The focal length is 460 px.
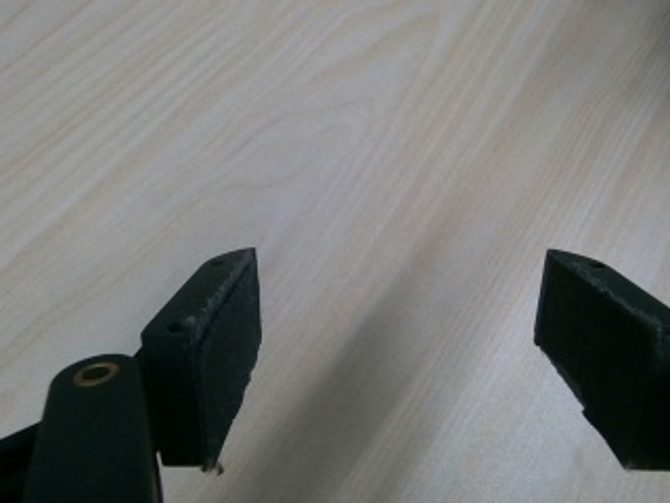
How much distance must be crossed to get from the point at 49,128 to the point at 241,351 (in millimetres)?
135

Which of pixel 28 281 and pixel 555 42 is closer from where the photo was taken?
pixel 28 281

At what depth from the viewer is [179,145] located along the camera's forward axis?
17.2 cm

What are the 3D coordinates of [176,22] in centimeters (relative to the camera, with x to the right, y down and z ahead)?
(-6.5, -9.5, 19.1)

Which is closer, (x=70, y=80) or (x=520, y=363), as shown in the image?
(x=520, y=363)

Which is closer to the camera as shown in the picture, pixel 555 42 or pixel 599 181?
pixel 599 181

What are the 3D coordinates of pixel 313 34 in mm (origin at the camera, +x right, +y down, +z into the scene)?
(-9, -92, 194)

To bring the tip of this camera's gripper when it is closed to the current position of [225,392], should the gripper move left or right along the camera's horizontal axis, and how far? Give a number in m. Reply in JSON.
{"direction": "left", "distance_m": 0.035}

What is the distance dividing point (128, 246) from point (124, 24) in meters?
0.10

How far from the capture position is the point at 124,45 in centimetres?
18.5

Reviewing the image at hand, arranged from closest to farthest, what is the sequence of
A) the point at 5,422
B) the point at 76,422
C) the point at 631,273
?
the point at 76,422 < the point at 5,422 < the point at 631,273

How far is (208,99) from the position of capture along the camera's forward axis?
18.0 cm

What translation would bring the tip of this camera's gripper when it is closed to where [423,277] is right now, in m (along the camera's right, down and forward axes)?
(0.015, 0.002, 0.045)

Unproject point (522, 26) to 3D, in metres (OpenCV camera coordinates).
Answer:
(0.086, -0.103, 0.202)

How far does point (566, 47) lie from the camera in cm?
19.9

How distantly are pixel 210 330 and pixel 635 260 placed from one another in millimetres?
160

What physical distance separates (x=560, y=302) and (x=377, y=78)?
13.1 centimetres

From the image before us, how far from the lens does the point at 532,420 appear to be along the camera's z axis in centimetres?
14.2

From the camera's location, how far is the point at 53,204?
0.527ft

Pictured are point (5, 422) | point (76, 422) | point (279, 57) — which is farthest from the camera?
point (279, 57)

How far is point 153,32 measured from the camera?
7.43 inches

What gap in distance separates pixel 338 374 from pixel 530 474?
0.07 meters

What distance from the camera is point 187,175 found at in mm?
168

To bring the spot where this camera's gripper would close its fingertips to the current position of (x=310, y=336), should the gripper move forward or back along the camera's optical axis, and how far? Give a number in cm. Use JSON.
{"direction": "forward", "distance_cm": 3.7}

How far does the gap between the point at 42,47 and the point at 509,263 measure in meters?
0.20

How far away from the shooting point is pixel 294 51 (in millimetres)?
191

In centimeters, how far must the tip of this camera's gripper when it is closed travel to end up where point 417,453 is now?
6.1
